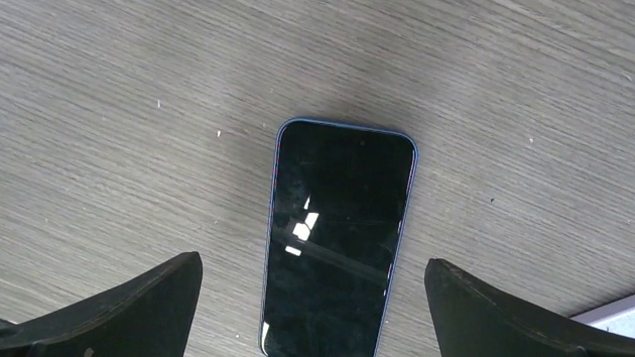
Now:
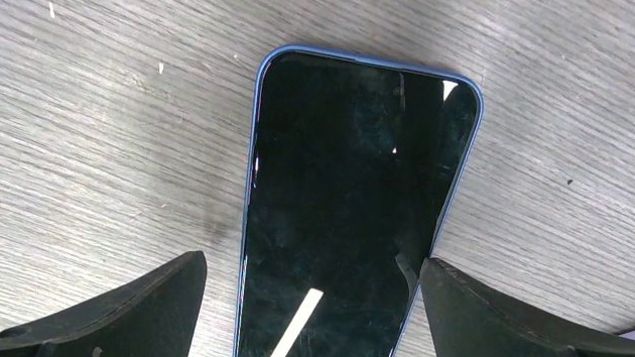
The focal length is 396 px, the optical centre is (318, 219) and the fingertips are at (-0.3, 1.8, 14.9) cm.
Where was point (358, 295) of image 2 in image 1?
[348, 286]
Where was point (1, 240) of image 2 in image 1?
[107, 248]
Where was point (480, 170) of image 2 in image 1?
[427, 193]
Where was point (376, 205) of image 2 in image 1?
[356, 218]
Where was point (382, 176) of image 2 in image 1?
[359, 200]
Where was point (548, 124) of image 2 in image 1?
[469, 161]
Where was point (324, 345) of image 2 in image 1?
[325, 328]
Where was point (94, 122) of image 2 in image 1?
[176, 167]
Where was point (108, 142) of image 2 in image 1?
[183, 180]
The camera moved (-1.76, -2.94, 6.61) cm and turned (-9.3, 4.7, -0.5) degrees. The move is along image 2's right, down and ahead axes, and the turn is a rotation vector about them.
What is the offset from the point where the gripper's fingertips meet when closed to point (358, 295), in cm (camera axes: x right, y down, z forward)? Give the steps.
In image 1: (348, 286)
Lens distortion: small
Without the rotation = (348, 286) rotated by (9.3, -4.7, 0.5) degrees = (315, 221)
Shift in y = 221 - 295 = -74 px
Pixels from centre = 221 - 219 = 2 px
Depth = (focal length * move down - pixels from centre * move ahead) / shift = (396 * (-2.94) - 2 * 6.61) / (-74) = (-1164.24 - 13.22) / (-74) = -1177.46 / (-74) = 15.9 cm
Right of the camera = (x - centre x) * depth / focal length = (358 - 318) * 15.9 / 396 = 1.6 cm
Down from the camera = (y - centre y) * depth / focal length = (295 - 219) * 15.9 / 396 = 3.1 cm
From the fingertips = (right, down, depth) - fingertips = (1.6, 3.1, 15.9) - (-0.3, 1.8, 14.9) = (1.9, 1.3, 1.0) cm
Would closing now pinch that exact spot? maybe
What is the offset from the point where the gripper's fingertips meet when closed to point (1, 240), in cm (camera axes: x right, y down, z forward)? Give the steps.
In image 1: (107, 248)
Lens distortion: small
Without the rotation = (107, 248) rotated by (9.3, -4.7, 0.5) degrees = (63, 181)
Shift in x = 63 - 1 = 62 px
Pixels from centre = 63 - 318 = -255 px
Depth = (focal length * move right - pixels from centre * move ahead) / shift = (396 * (-1.76) - (-255) * 6.61) / 62 = (-696.96 - (-1685.55)) / 62 = 988.59 / 62 = 15.9 cm
Right of the camera ≈ -12.9 cm
Down from the camera ≈ 0.9 cm
From the fingertips = (right, down, depth) - fingertips = (-12.9, 0.9, 15.9) - (-0.3, 1.8, 14.9) = (-12.6, -0.9, 1.0) cm
Would closing now pinch that exact spot? no
